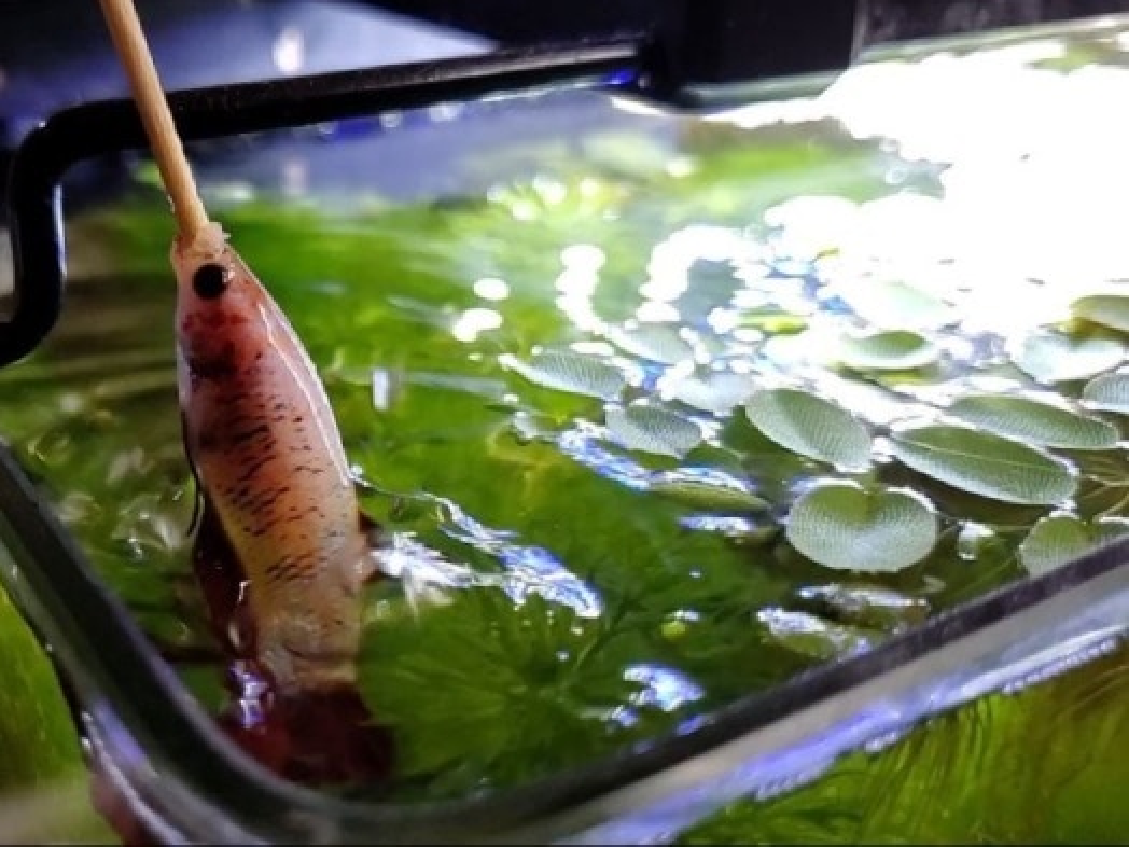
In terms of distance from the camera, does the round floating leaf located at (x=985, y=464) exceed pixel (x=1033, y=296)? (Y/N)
N
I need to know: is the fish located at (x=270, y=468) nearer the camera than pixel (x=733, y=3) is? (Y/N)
Y
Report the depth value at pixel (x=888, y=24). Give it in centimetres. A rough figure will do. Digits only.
27
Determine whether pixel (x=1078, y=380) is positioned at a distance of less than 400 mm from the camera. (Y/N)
Y
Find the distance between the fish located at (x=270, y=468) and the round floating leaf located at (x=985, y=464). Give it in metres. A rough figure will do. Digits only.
0.07
